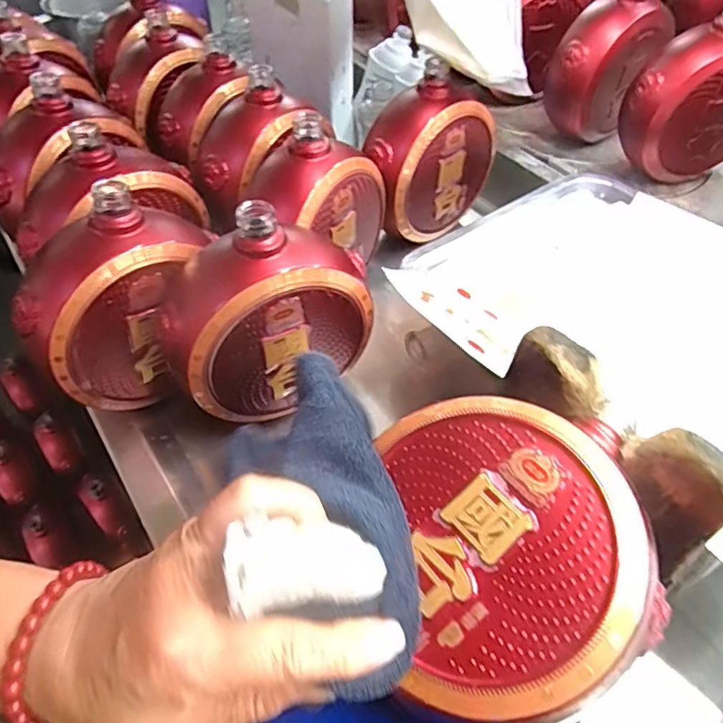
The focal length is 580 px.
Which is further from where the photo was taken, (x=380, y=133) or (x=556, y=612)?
(x=380, y=133)

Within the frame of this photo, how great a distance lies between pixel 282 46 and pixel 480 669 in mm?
609

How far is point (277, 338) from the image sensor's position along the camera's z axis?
14.24 inches

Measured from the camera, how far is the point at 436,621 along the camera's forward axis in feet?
0.759

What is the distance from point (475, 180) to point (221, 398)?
33.5cm

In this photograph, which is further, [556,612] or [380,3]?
[380,3]

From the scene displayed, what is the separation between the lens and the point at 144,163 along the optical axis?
0.437 metres

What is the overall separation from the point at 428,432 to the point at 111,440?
0.845 ft

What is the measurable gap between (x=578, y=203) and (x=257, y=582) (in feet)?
1.495

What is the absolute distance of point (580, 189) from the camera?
0.524 meters

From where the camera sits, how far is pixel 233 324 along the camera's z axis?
1.101 ft

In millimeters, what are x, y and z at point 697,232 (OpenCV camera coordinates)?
(292, -112, 500)

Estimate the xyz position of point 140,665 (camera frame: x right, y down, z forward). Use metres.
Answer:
(-0.075, 0.104, 0.196)

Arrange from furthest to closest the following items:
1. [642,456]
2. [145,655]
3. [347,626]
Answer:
1. [642,456]
2. [347,626]
3. [145,655]

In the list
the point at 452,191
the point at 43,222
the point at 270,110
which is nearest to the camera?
the point at 43,222

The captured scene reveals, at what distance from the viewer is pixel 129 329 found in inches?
14.50

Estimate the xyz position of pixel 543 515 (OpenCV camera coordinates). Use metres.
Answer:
(0.076, 0.064, 0.239)

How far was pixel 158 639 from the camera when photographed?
0.197 meters

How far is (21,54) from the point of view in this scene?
49.8 centimetres

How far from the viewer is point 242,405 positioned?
39.2 centimetres

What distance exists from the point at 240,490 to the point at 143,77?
19.54 inches

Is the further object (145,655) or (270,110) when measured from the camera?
(270,110)
